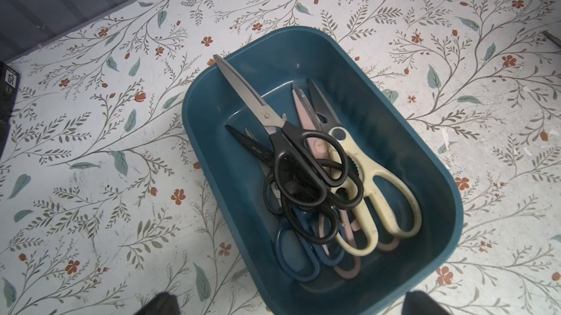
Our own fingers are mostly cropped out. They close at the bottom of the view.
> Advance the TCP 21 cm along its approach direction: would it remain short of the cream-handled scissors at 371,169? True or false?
false
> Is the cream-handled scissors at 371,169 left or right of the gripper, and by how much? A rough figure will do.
right by 0.08 m
